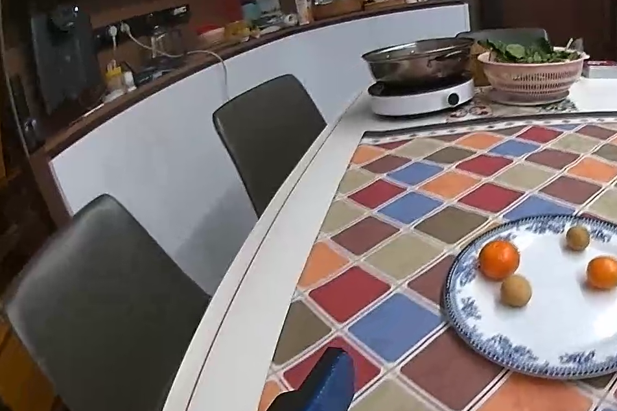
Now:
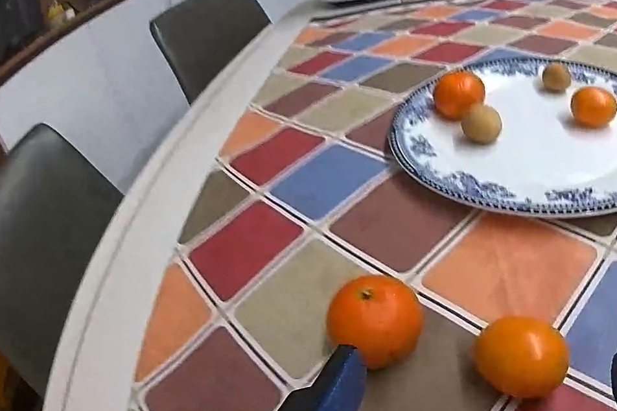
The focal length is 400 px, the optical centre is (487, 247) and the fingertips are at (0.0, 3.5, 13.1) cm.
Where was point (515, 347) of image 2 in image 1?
out of view
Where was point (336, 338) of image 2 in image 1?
out of view
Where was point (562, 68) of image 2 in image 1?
[583, 229]
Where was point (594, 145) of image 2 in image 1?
[602, 309]
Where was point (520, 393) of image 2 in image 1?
out of view
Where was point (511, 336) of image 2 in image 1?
out of view
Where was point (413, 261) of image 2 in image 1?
[464, 404]
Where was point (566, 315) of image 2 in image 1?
out of view
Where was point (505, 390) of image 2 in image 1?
out of view
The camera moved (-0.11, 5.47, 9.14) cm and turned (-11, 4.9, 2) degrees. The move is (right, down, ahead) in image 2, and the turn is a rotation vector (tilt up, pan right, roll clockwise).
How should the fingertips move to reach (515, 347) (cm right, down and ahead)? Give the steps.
Same point in image 1: out of view, so can't triangulate
Estimated depth ≈ 14.2 cm
Right of the camera = (x − centre x) × depth ÷ focal length = (515 − 487) × 14.2 ÷ 400 = 1.0 cm
Down from the camera = (y − centre y) × depth ÷ focal length = (347 − 247) × 14.2 ÷ 400 = 3.5 cm
Offset = (right, down, depth) − fingertips = (1.0, 3.5, 14.2) − (0.0, 3.5, 13.1) = (1.0, 0.0, 1.1) cm
Would the fingertips close on that exact spot? maybe
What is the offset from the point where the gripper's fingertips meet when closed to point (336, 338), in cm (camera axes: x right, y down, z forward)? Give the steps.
Same point in image 1: out of view, so can't triangulate
Estimated depth ≈ 14.8 cm
Right of the camera ≈ -6.0 cm
Down from the camera ≈ 3.6 cm
Offset = (right, down, depth) − fingertips = (-6.0, 3.6, 14.8) − (0.0, 3.5, 13.1) = (-6.0, 0.1, 1.7) cm
Would the fingertips close on that exact spot? no
